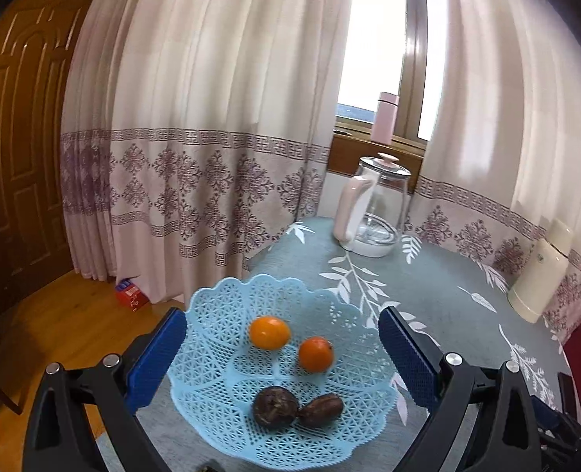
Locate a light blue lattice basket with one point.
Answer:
(220,299)

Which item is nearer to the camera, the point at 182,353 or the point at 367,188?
the point at 182,353

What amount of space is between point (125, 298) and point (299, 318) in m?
1.193

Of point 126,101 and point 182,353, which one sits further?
point 126,101

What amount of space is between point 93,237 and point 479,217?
1713 millimetres

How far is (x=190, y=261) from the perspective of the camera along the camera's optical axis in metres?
0.831

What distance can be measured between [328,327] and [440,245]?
55.7 centimetres

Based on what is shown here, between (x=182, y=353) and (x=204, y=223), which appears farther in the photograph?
(x=204, y=223)

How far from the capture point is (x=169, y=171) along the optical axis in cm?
82.9

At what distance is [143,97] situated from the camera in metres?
0.737

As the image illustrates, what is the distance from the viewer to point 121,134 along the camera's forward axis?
0.787m

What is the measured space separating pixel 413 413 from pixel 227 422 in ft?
0.652

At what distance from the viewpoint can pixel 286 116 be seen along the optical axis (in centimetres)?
60.1

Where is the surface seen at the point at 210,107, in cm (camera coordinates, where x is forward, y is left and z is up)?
(63.5, 24.0, 39.6)

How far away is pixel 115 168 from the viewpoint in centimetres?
83.3

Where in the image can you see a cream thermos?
(540, 271)

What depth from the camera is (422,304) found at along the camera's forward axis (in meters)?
0.361

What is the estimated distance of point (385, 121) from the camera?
1.979 ft

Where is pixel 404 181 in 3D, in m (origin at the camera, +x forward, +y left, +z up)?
(0.446, -0.234, 0.111)
